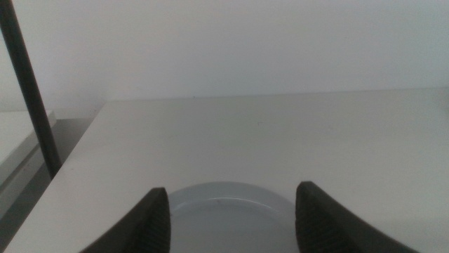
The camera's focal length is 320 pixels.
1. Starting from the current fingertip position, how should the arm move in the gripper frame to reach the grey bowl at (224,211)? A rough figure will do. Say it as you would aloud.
Left by zero centimetres / down by fourteen centimetres / forward by twenty centimetres.
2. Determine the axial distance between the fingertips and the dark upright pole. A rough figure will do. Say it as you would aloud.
Twenty-nine centimetres.
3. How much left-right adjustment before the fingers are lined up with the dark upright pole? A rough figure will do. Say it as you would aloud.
Left by twenty-five centimetres.
